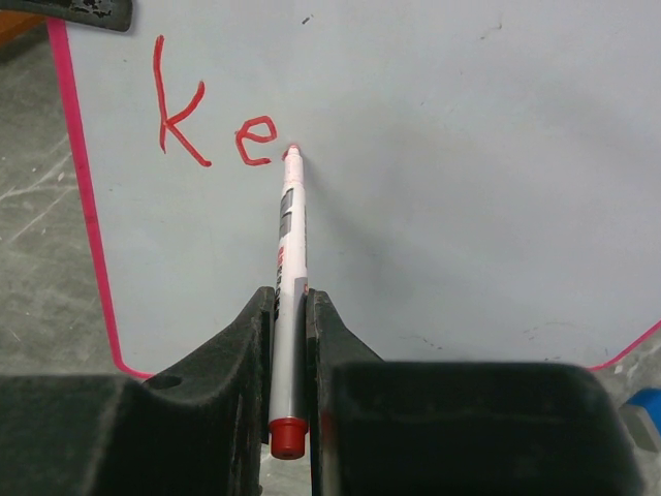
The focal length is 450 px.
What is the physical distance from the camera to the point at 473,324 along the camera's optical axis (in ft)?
1.089

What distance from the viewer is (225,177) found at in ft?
0.689

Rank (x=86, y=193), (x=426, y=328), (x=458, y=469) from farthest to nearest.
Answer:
(x=426, y=328) → (x=86, y=193) → (x=458, y=469)

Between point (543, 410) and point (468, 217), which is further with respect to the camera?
point (468, 217)

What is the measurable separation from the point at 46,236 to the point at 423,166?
0.289 metres

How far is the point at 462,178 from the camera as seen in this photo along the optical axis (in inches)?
9.07

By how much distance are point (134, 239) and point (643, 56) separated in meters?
0.250

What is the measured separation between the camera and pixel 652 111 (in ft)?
0.711

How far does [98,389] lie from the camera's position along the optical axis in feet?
0.113

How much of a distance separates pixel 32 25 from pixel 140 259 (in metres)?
0.250

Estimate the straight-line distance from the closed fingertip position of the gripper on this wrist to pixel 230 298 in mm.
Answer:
133

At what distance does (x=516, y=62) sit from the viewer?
18.9cm

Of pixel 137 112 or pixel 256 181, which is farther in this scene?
pixel 256 181

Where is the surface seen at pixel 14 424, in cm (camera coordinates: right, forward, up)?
(-2.3, 3.2, -1.3)

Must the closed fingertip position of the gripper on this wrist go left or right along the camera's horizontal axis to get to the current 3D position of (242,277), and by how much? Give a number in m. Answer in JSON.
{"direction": "left", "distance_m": 0.040}

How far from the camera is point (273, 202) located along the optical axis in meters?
0.224

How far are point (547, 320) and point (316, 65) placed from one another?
26.9 centimetres

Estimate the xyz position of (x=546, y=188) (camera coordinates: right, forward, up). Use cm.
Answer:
(11.6, 24.5, 3.2)

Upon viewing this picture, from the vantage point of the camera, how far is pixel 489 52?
18.4 cm

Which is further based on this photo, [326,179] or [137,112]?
[326,179]

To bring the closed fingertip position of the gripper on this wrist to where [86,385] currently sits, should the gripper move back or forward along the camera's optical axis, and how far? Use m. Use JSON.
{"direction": "back", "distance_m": 0.115}

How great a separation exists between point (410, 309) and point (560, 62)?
0.172m

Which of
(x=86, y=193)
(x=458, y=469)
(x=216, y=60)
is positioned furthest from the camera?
(x=86, y=193)

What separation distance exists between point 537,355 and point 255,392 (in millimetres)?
347

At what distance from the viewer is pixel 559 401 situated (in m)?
0.034

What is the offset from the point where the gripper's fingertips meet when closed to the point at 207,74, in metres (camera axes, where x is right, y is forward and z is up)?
(-0.037, 0.025, 0.086)

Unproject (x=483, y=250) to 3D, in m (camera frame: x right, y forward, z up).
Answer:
(0.092, 0.274, -0.002)
